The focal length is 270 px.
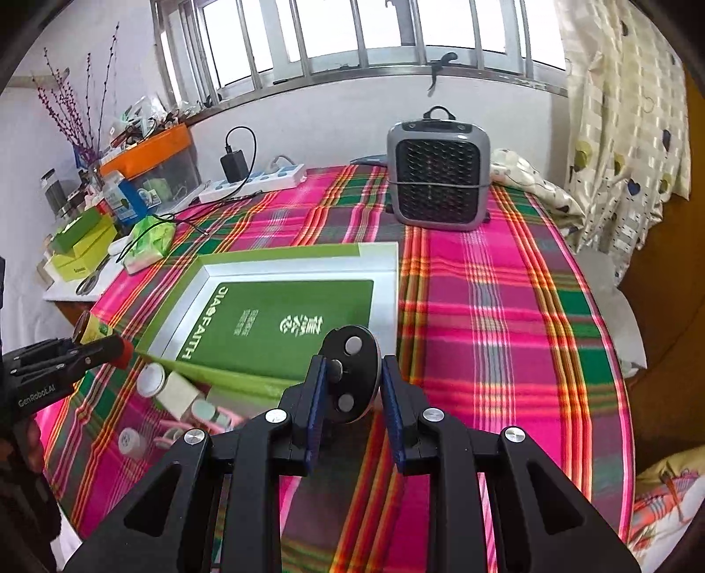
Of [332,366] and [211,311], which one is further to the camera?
[211,311]

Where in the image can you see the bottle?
(90,329)

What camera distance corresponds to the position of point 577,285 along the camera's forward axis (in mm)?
219

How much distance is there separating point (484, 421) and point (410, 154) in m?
0.259

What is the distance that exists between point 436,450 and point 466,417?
11.7 centimetres

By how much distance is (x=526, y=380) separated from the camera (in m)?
0.168

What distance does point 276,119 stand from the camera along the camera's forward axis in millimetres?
574

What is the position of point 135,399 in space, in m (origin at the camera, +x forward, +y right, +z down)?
(0.200, -0.222, 0.107)

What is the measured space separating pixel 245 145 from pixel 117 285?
0.497 metres

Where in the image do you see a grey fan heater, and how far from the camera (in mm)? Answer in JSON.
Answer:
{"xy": [439, 176], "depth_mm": 264}

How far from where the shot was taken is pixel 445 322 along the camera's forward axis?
22.0cm

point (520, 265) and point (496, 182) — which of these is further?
point (496, 182)

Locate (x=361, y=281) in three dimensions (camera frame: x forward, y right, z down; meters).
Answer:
(0.267, 0.011, -0.014)

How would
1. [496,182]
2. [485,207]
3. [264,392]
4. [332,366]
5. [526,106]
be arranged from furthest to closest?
[526,106], [496,182], [485,207], [264,392], [332,366]

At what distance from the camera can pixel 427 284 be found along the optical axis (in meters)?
0.254

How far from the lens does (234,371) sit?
213 mm

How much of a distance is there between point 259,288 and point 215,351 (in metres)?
0.084

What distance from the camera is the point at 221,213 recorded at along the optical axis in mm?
470

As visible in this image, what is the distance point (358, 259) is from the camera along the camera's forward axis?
266 millimetres
